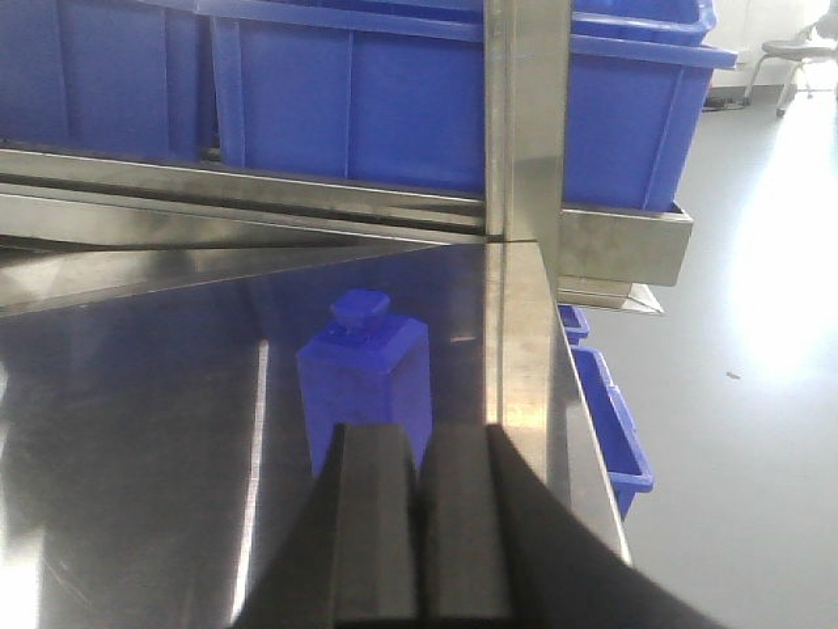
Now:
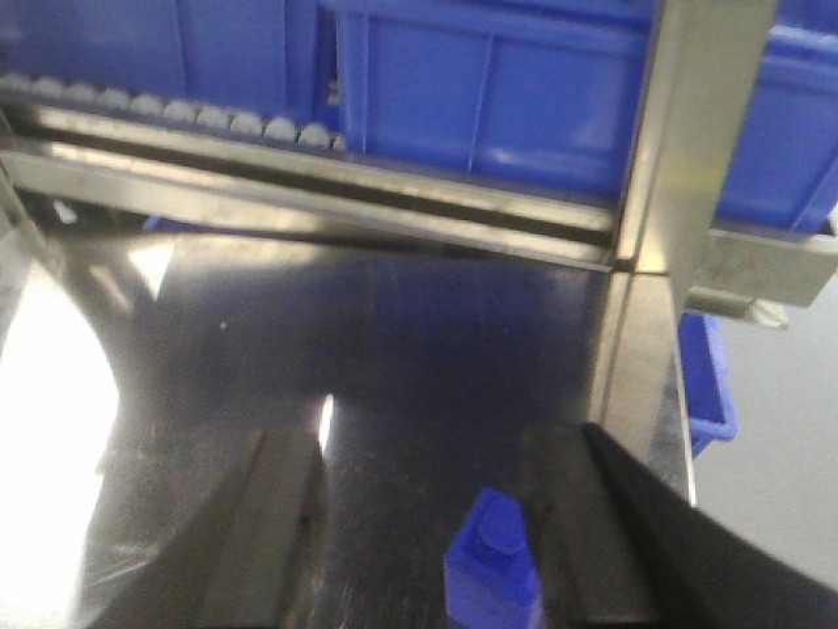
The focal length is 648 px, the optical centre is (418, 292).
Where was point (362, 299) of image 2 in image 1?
[239, 279]
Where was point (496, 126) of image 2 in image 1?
[366, 129]
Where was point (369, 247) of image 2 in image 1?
[251, 250]
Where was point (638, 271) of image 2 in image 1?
[509, 241]
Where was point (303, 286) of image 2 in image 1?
[177, 276]
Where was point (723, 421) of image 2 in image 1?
[640, 472]
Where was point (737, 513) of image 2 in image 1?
hidden
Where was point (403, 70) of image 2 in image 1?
[275, 80]
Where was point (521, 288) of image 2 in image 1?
[401, 260]
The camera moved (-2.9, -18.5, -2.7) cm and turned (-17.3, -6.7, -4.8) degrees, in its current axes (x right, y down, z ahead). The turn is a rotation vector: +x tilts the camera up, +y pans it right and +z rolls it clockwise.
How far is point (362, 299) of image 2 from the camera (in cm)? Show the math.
Match in image 1: (239, 279)
Lens distortion: small
Corrected for the turn = (239, 279) rotated by (17.3, 6.7, 4.8) degrees = (321, 66)
Disparity in y = 66 − 299 = -233 px
Pixels from centre = 66 − 292 = -226 px
Depth = (focal length × move down − pixels from centre × move ahead) / disparity = (648 × (-18.5) − (-226) × (-2.7)) / (-233) = (-11988 − 610.2) / (-233) = -12598.2 / (-233) = 54.1 cm
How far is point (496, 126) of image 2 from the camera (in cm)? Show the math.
Match in image 1: (366, 129)
Lens distortion: small
Corrected for the turn = (366, 129) rotated by (17.3, 6.7, 4.8) degrees = (465, -105)
Disparity in y = -105 − 126 = -231 px
Pixels from centre = -105 − 292 = -397 px
Depth = (focal length × move down − pixels from centre × move ahead) / disparity = (648 × (-18.5) − (-397) × (-2.7)) / (-231) = (-11988 − 1071.9) / (-231) = -13059.9 / (-231) = 56.5 cm
